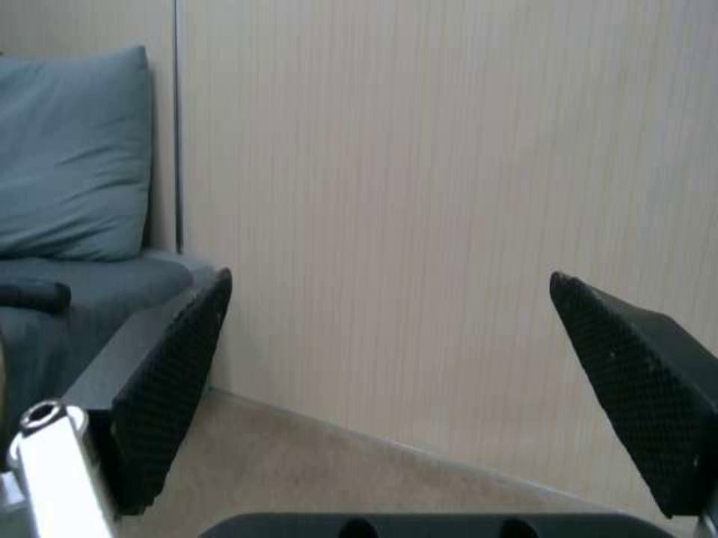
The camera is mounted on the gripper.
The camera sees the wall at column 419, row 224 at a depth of 31.8 in.
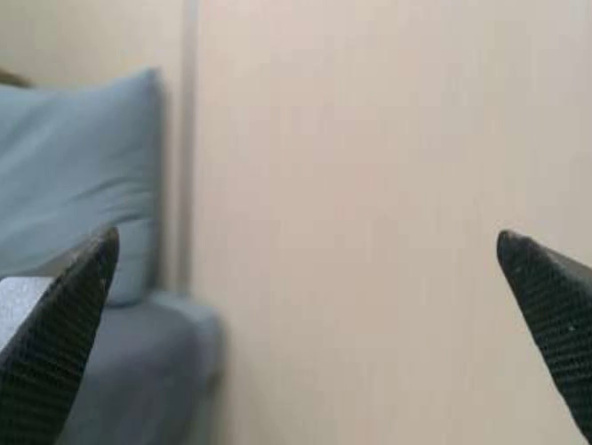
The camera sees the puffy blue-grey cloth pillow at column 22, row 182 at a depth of 36.5 in.
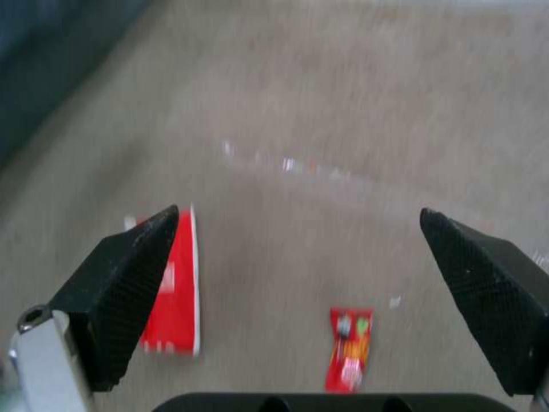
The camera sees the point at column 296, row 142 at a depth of 18.2 in.
